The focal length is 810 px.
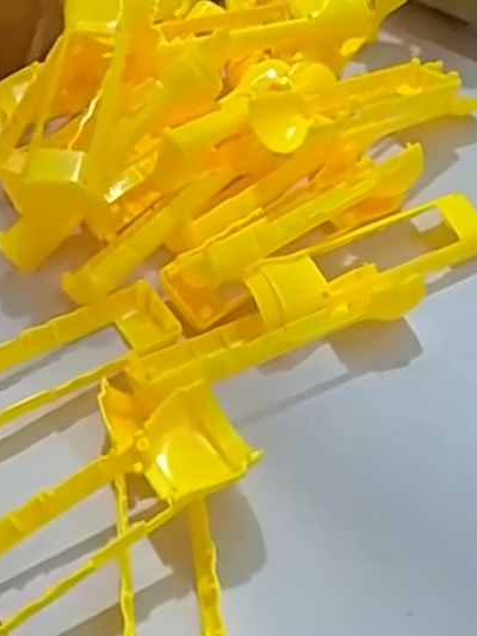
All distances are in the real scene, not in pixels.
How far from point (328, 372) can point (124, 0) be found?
260mm

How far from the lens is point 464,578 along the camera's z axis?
388 millimetres

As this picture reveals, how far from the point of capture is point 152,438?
0.379m

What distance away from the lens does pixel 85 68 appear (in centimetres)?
53.2

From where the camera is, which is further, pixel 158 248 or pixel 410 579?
pixel 158 248

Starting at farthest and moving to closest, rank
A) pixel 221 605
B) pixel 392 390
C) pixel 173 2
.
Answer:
pixel 173 2
pixel 392 390
pixel 221 605

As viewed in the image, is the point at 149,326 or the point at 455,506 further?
the point at 149,326

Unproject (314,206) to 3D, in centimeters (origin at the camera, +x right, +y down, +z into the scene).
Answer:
(4.3, -6.3, 45.9)

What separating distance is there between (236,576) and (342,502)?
6.4 centimetres

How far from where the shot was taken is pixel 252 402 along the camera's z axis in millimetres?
439

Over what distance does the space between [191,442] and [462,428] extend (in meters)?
0.149

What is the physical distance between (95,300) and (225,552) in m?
0.155

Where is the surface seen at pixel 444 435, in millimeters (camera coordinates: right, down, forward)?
(108, 61, 435)

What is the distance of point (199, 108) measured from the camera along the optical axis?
1.578 feet

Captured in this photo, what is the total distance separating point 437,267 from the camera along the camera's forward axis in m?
0.486

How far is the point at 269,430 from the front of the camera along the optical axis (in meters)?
0.427

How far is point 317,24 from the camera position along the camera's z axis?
0.542 metres

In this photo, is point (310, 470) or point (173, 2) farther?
point (173, 2)

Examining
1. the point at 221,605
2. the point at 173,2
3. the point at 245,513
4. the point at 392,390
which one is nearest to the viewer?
the point at 221,605

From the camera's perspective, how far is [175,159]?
18.04 inches

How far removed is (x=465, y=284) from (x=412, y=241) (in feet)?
0.147

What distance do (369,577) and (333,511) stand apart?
3.4 cm

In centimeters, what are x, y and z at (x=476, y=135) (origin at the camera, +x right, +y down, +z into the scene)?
(17.1, -13.1, 58.0)
